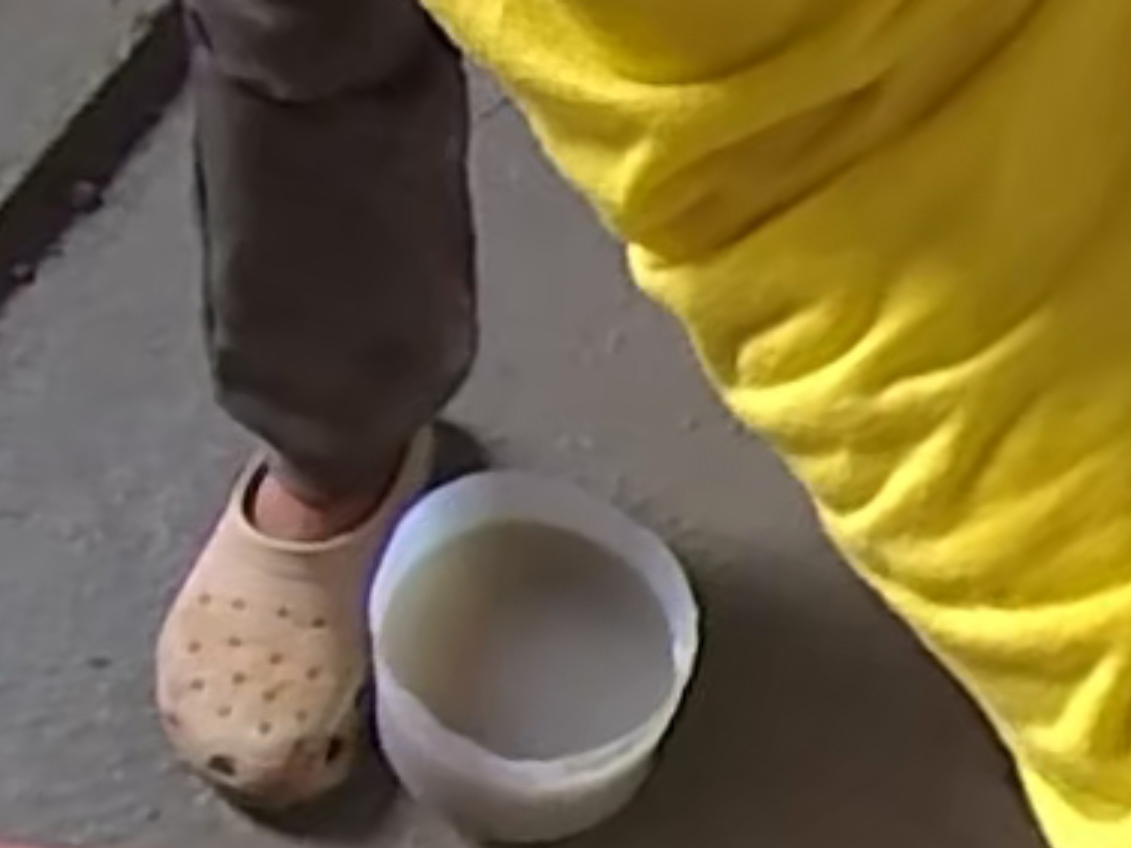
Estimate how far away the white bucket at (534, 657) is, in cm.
95.7
